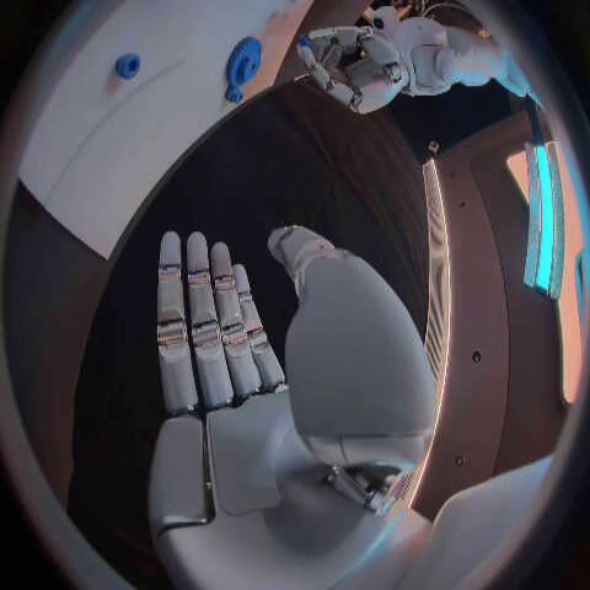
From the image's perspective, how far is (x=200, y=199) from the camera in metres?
0.188

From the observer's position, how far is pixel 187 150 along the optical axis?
16.5 centimetres

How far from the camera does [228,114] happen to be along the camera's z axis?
19.3 cm

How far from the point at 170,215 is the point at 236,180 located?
0.339 ft

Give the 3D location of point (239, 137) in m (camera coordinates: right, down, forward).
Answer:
(-0.086, -0.205, 0.216)

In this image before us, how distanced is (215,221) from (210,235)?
1.7 cm

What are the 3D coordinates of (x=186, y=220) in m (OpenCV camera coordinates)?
(-0.135, -0.075, 0.178)

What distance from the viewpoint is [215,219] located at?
0.653 feet

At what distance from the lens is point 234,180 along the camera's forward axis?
21.4 cm

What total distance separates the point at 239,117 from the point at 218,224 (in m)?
0.169

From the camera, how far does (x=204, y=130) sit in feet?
0.565

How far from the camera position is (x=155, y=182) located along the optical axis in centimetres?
14.2

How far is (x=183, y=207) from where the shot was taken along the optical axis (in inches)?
6.93

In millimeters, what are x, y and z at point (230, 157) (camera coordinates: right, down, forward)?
(-94, -166, 210)

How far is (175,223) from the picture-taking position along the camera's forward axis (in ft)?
0.559
